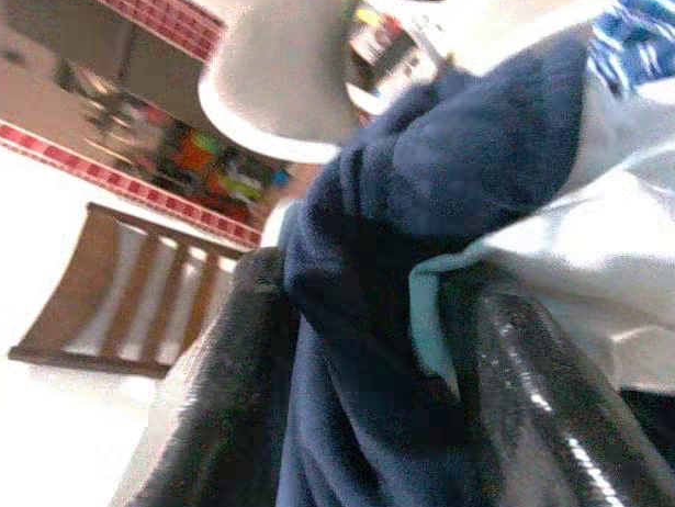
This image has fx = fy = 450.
Which of the spot at (85, 438) or the spot at (463, 404) is the shorter distance from the camera? Answer in JSON.
=> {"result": "spot at (463, 404)"}
Say the depth of the spot at (389, 279). (Unit: millimeters) Answer in JSON.
=> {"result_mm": 92}
Tell me the distance between the camera and the spot at (98, 347). (Unit: millimeters) Answer in JSON.
=> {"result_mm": 939}
Let me know the depth of the spot at (268, 318). (Unit: millimeters) Answer in JSON.
=> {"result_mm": 71}
Please estimate how far the spot at (98, 347) lies from the spot at (268, 318). (Unit: millimeters) Answer in JSON.
=> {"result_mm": 1016}
I'd like the distance from the camera to the spot at (619, 349). (Unit: millimeters) Answer in JSON.
=> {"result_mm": 86}
Where along the depth axis is the spot at (565, 181), counting from the camera in millimeters? Answer in JSON.
=> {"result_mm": 84}
